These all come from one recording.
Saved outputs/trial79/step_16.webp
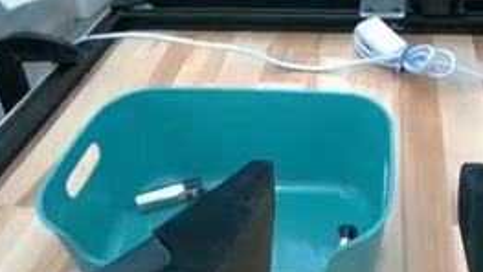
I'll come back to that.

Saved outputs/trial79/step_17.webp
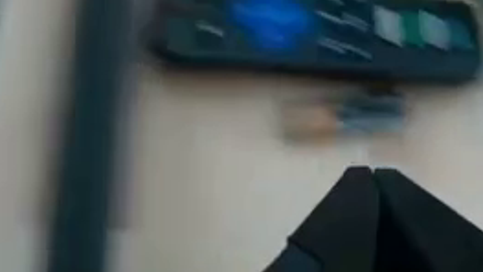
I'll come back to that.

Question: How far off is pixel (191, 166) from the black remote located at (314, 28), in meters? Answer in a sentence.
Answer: I get 0.070 m.

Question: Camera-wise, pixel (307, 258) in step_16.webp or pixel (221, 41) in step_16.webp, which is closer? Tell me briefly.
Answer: Pixel (307, 258) in step_16.webp, by the look of it.

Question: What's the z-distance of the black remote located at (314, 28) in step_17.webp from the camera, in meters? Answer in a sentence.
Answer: It's 0.228 m away.

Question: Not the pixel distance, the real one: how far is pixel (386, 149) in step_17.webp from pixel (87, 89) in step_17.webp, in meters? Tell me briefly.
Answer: roughly 0.118 m

